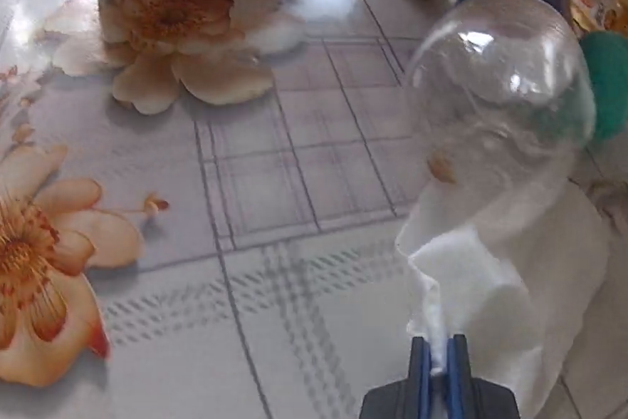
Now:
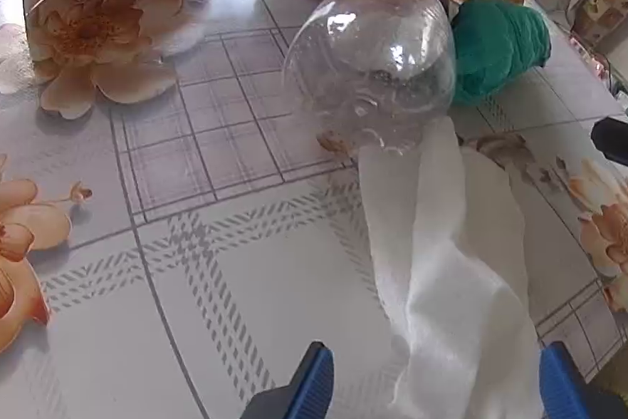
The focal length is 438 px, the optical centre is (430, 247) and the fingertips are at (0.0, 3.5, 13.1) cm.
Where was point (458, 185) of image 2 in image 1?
[573, 234]
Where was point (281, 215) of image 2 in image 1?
[393, 257]
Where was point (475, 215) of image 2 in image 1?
[588, 268]
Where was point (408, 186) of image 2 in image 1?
[527, 233]
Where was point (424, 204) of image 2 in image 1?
[540, 252]
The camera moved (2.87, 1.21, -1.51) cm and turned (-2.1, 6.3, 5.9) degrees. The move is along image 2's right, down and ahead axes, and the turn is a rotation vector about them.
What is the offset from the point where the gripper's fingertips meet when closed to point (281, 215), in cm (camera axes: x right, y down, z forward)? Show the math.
In image 1: (393, 257)
Lens distortion: too large to triangulate
Estimated depth: about 16.2 cm
Right of the camera: about -5.8 cm
Down from the camera: about -1.2 cm
From the fingertips = (right, down, depth) - fingertips = (-5.8, -1.2, 16.2) - (0.0, 3.5, 13.1) = (-5.8, -4.7, 3.1) cm
Is that point where the fingertips would close? no
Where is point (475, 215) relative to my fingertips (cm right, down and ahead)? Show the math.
In image 1: (588, 268)
Lens distortion: too large to triangulate
Estimated depth: about 20.0 cm
Right of the camera = (x - centre x) * depth / focal length = (475 - 430) * 20.0 / 438 = 2.1 cm
Down from the camera = (y - centre y) * depth / focal length = (215 - 247) * 20.0 / 438 = -1.5 cm
From the fingertips = (right, down, depth) - fingertips = (2.1, -1.5, 20.0) - (0.0, 3.5, 13.1) = (2.1, -5.0, 6.9) cm
Is that point where the fingertips would close? no
